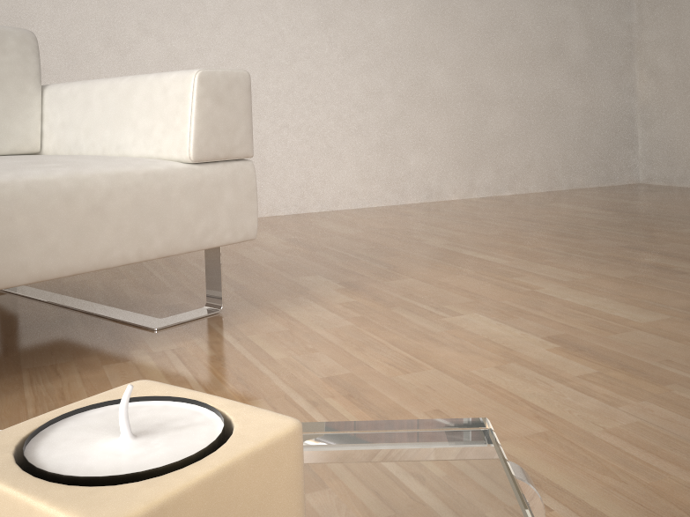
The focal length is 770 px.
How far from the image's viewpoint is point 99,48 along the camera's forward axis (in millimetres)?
3202

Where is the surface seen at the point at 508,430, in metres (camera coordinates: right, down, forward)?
(0.24, 0.24, 1.19)

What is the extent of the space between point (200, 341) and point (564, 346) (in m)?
0.74

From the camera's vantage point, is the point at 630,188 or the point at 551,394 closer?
the point at 551,394

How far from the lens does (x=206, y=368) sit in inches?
59.0

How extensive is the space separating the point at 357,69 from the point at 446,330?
90.6 inches

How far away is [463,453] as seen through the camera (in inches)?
20.5

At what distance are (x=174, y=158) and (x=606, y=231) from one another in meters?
1.85

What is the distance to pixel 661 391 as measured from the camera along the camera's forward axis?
4.33 ft

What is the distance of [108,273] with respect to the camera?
2424 mm

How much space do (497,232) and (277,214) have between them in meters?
1.14

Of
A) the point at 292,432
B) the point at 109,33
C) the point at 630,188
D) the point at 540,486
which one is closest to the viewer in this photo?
the point at 292,432

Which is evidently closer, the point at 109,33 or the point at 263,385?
the point at 263,385

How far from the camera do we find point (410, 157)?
154 inches

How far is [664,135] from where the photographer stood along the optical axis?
4376 mm

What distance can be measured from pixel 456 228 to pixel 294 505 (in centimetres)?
292

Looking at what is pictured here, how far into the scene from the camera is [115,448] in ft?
0.67

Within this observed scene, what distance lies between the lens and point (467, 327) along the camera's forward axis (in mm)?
1718

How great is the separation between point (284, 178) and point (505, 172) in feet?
4.18

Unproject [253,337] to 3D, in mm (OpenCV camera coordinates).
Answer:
(-195, 165, 1689)

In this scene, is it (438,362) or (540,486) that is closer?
(540,486)

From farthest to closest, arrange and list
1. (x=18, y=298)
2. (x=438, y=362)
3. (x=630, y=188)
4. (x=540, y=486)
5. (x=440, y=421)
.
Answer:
(x=630, y=188), (x=18, y=298), (x=438, y=362), (x=540, y=486), (x=440, y=421)

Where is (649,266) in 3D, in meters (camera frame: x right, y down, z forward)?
(0.88, 0.02, 2.27)
